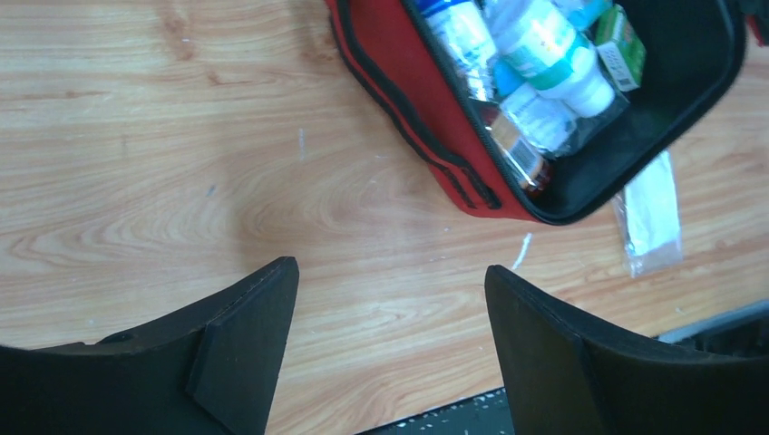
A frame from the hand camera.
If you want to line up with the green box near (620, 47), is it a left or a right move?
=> right
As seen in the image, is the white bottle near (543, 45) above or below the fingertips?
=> above
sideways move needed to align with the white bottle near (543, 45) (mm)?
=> 98 mm to the right
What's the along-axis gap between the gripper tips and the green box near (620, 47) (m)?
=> approx. 0.212 m
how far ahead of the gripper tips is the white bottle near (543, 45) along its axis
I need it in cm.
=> approx. 17.3 cm
